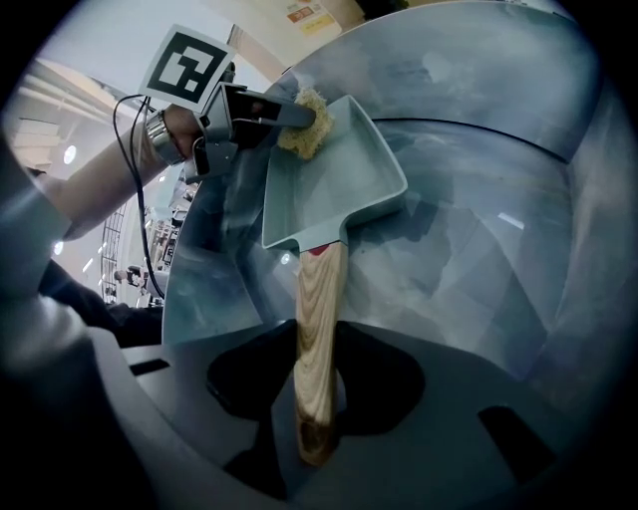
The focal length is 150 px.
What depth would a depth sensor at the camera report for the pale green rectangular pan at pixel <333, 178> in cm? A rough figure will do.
19
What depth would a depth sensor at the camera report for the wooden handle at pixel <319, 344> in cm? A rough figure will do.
9
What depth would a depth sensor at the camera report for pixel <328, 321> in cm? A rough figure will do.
10
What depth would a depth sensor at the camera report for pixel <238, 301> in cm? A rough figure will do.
19
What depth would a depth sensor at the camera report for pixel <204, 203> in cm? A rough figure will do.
22
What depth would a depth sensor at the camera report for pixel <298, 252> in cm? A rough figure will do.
19
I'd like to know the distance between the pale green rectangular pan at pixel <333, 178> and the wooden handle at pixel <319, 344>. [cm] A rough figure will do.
19
